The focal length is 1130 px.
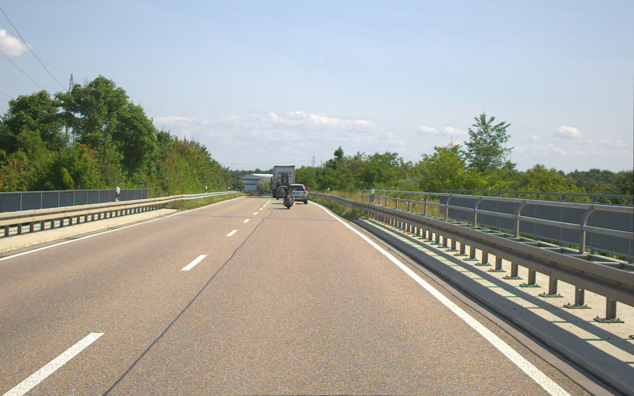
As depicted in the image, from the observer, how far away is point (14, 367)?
363 inches

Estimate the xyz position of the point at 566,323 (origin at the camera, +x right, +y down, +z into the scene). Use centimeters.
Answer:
(254, 130, 1141)

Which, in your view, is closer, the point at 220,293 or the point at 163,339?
the point at 163,339

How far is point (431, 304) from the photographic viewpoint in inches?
543

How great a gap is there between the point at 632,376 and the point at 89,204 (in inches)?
1128

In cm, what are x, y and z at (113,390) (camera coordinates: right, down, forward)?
(-146, 141, 816)

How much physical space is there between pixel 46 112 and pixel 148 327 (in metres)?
63.5

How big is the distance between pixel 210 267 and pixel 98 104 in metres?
52.4

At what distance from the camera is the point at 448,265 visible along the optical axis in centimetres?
1893

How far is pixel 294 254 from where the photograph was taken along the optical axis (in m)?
22.4

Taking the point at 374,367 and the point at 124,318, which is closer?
the point at 374,367

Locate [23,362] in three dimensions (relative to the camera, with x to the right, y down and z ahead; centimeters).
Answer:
(-240, 138, 931)

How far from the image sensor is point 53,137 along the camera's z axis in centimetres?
6651

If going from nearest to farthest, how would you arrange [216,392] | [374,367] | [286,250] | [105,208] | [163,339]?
1. [216,392]
2. [374,367]
3. [163,339]
4. [286,250]
5. [105,208]

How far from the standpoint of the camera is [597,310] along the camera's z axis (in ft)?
41.3

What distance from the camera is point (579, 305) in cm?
1291

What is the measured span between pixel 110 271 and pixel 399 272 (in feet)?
15.4

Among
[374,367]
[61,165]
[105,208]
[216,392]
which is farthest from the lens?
[61,165]

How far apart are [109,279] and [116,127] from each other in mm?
54247

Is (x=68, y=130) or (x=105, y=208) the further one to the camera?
(x=68, y=130)

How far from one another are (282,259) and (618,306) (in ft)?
32.6

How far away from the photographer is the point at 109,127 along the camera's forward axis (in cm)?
6849

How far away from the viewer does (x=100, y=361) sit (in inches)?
369
